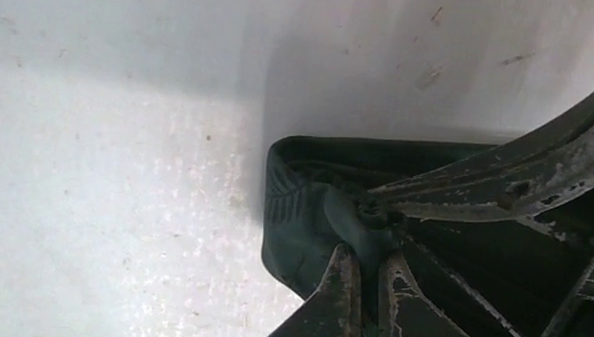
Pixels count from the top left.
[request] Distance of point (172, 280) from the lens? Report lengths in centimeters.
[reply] The depth is 19.5 centimeters.
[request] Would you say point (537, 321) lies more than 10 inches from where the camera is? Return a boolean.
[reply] false
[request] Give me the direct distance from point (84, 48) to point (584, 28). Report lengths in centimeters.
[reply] Estimated: 15.9 centimeters.
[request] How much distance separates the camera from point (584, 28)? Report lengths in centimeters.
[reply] Maybe 17.7 centimeters.
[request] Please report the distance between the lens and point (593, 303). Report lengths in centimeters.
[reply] 11.0 centimeters or so.
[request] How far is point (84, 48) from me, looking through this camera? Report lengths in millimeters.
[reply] About 153 millimeters.
